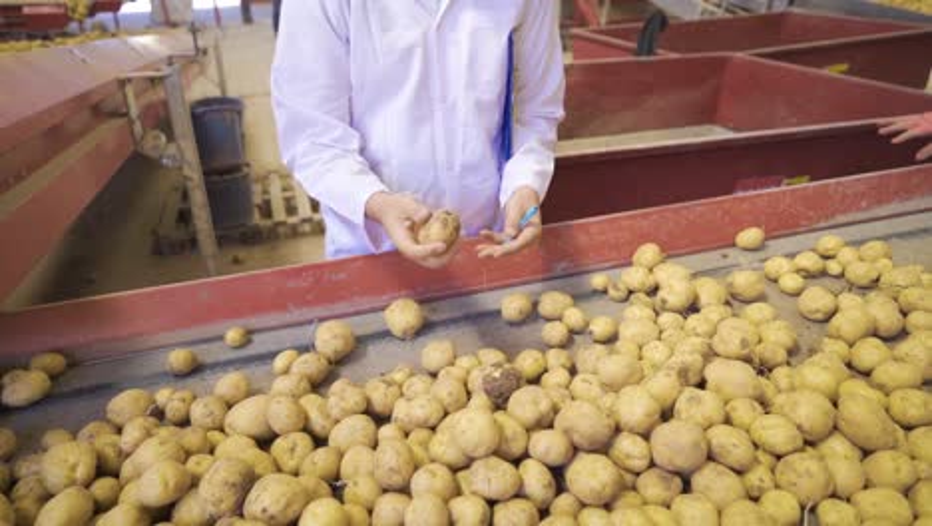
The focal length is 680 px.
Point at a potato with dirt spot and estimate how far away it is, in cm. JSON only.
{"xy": [865, 423], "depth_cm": 82.1}
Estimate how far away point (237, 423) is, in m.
0.865
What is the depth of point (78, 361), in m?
0.945
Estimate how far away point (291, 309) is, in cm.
102.4
